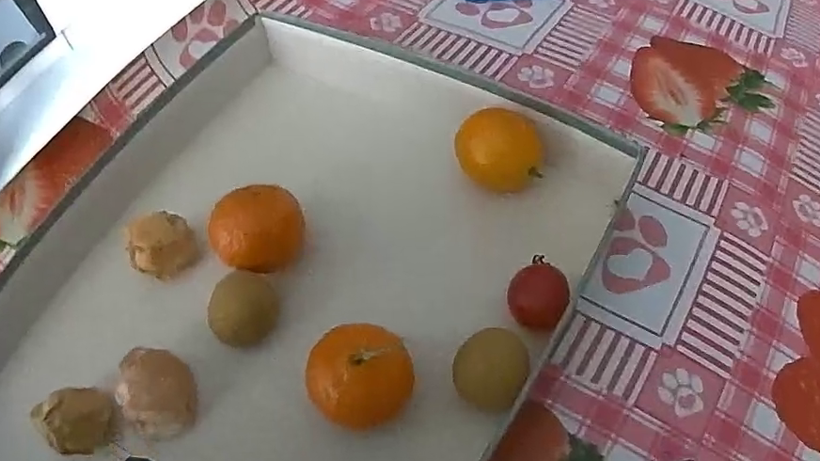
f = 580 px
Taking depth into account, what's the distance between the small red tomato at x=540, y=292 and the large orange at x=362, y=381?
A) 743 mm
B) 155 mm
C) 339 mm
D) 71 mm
D) 71 mm
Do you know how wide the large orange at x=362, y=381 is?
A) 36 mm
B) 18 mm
A) 36 mm
